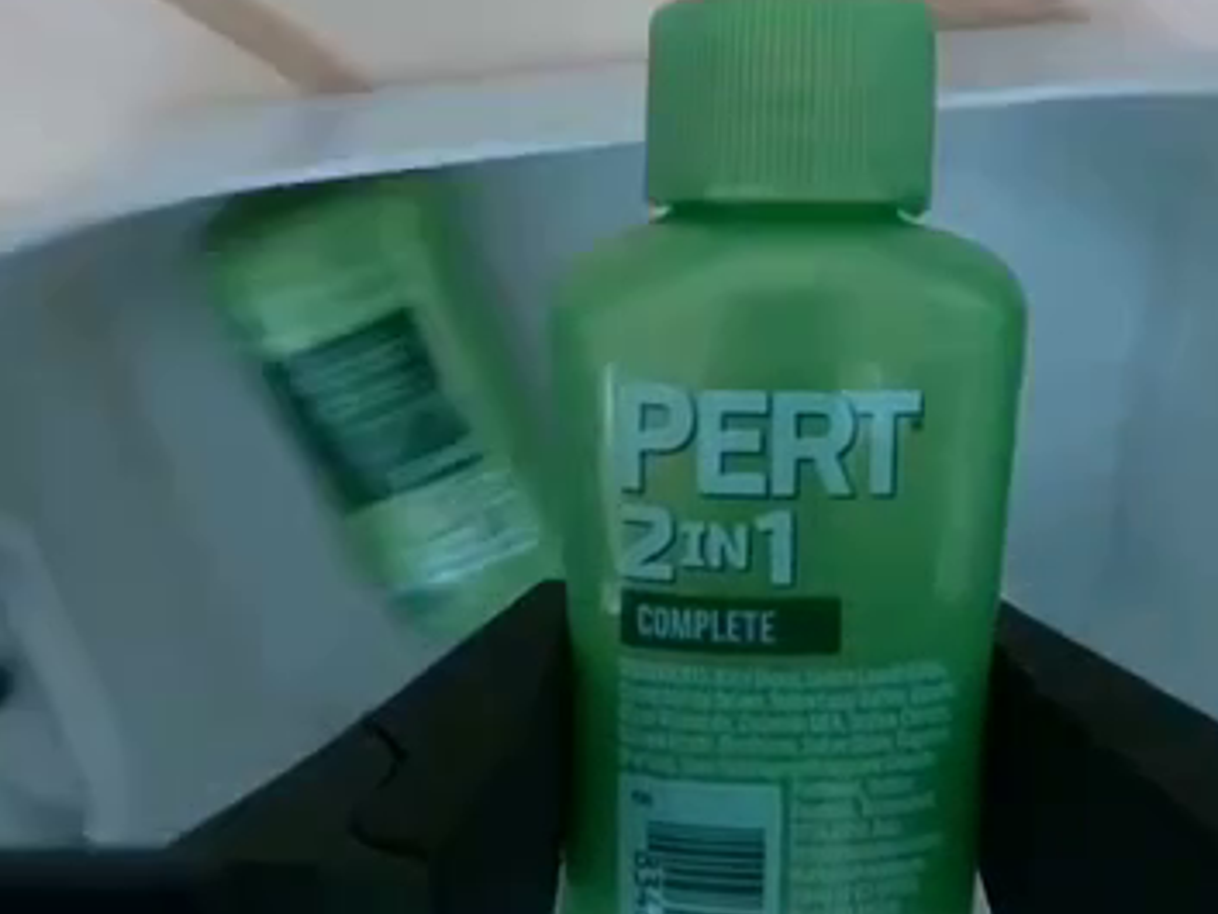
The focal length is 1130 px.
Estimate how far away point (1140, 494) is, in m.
0.211
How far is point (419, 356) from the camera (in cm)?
17.3
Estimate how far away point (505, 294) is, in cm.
19.3
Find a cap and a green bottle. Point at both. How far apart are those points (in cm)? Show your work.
Cap: pixel (791, 67), depth: about 7.9 cm
Green bottle: pixel (791, 329), depth: about 7.7 cm
Difference across the image: about 1.9 cm
Depth difference = 7.9 - 7.7 = 0.2 cm
Total distance = sqrt(difference across the image^2 + depth difference^2) = sqrt(1.9^2 + 0.2^2) = 1.9 cm
